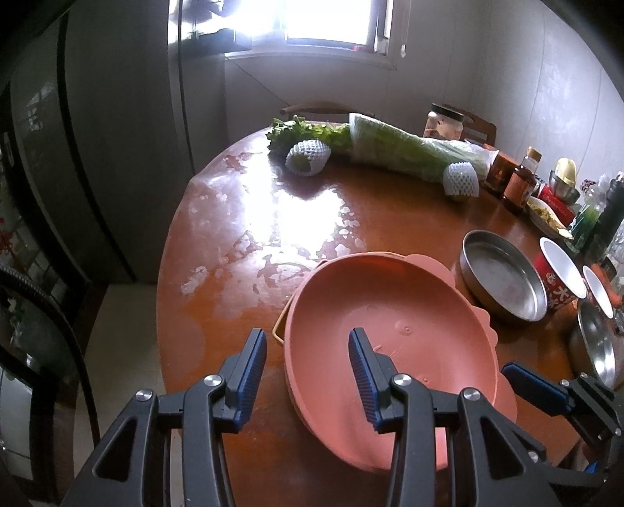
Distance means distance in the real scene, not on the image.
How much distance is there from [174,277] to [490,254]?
36.4cm

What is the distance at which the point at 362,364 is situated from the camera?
0.289ft

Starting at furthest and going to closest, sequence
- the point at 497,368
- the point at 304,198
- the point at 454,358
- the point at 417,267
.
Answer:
the point at 304,198 > the point at 417,267 > the point at 454,358 > the point at 497,368

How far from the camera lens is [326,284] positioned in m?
0.152

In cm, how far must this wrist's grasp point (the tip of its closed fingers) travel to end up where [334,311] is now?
2.5

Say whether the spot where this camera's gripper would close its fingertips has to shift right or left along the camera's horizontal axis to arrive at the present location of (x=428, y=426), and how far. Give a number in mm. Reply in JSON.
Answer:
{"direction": "right", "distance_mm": 34}

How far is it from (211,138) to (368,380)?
3.629ft

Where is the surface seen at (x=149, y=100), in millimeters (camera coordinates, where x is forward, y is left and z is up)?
(441, 471, 505)

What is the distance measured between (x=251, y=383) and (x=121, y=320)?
124.1 cm

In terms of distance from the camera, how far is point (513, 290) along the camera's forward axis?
213 mm

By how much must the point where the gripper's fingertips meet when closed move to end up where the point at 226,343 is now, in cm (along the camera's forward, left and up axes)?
(2.9, 6.0, -1.6)

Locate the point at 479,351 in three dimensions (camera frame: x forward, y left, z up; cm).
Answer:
(12.3, -11.2, -5.2)

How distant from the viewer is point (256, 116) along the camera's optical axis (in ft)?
3.511

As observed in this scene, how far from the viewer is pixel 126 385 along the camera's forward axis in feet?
2.320

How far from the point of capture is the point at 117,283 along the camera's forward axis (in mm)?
1031

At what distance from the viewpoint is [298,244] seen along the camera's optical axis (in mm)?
233

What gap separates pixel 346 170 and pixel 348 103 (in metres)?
1.054

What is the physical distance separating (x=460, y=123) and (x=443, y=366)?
1.965 feet

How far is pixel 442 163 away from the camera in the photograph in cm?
32.1

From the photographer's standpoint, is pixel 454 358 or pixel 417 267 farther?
pixel 417 267

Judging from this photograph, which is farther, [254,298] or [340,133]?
[340,133]

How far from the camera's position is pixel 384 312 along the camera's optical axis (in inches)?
6.38

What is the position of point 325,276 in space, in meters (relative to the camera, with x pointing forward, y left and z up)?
(0.153, -0.010, -0.003)

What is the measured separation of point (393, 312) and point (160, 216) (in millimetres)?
902

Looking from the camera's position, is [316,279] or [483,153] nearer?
[316,279]

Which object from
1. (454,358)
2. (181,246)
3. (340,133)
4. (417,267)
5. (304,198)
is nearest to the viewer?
(454,358)

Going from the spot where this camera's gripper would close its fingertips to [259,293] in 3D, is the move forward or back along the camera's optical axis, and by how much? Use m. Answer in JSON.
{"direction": "forward", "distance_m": 0.060}
